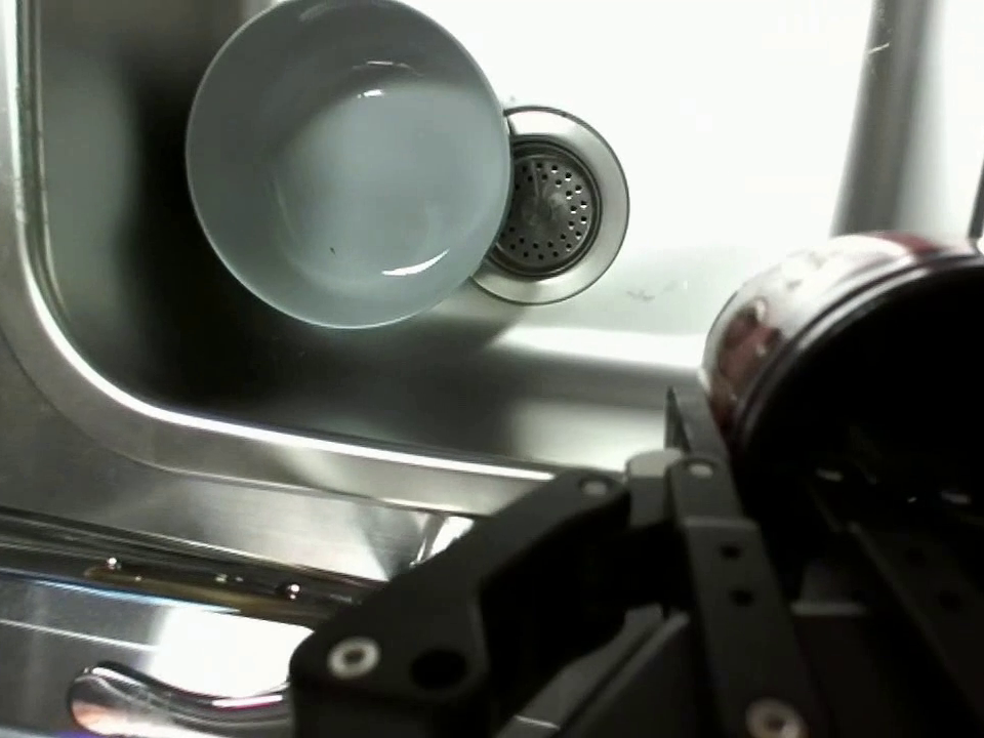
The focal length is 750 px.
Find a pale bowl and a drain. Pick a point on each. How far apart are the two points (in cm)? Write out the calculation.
Pale bowl: pixel (349, 163), depth: about 46.5 cm
Drain: pixel (548, 209), depth: about 46.2 cm
Gap in the image plane: about 12.7 cm
Depth gap = 46.5 - 46.2 = 0.3 cm
Straight-line distance = sqrt(gap in the image plane^2 + depth gap^2) = sqrt(12.7^2 + 0.3^2) = 12.7 cm
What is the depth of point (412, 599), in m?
0.09
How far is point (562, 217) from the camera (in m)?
0.46
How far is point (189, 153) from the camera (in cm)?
40.8
